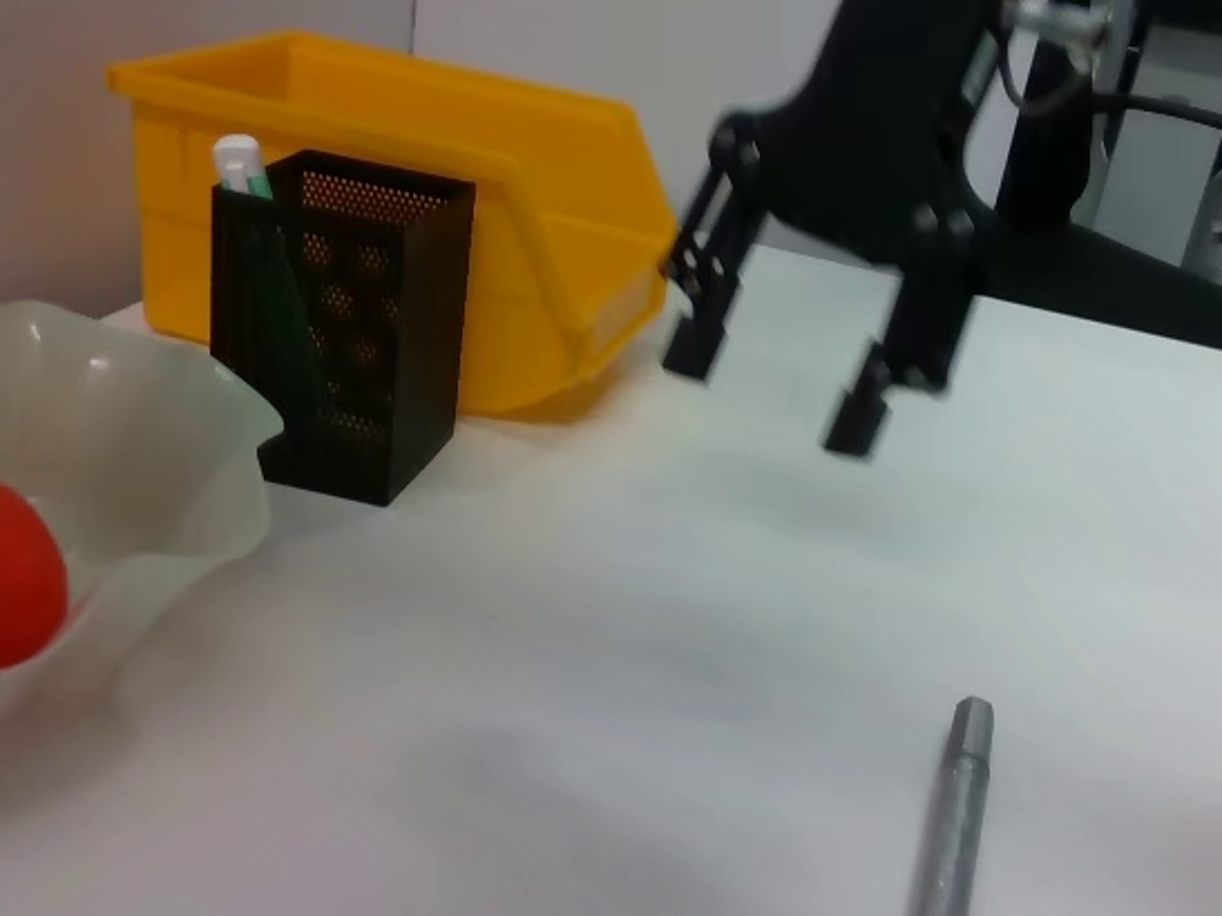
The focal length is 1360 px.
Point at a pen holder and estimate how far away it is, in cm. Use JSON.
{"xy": [340, 273], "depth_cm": 47.1}
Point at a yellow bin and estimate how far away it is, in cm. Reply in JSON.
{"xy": [577, 240], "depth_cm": 66.0}
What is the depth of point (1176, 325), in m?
1.749
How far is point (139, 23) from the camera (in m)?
0.647
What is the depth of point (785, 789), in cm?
39.2
